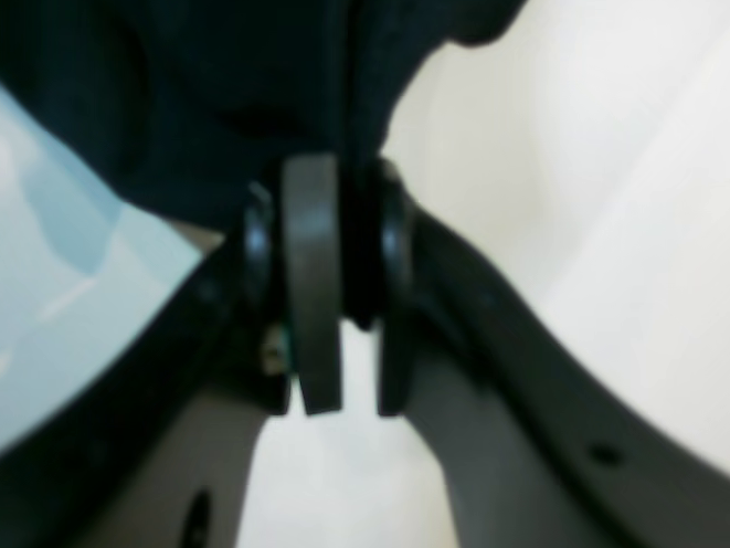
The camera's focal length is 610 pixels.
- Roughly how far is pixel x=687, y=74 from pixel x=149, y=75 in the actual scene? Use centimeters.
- Around 18.8 cm.
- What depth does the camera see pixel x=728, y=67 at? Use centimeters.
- Around 22.5 cm.
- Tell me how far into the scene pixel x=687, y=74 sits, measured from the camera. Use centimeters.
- Around 21.9 cm.
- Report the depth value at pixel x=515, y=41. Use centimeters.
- Around 19.1 cm.
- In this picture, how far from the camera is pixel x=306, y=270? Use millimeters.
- Around 91 mm.
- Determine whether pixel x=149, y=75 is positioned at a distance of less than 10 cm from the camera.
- No.
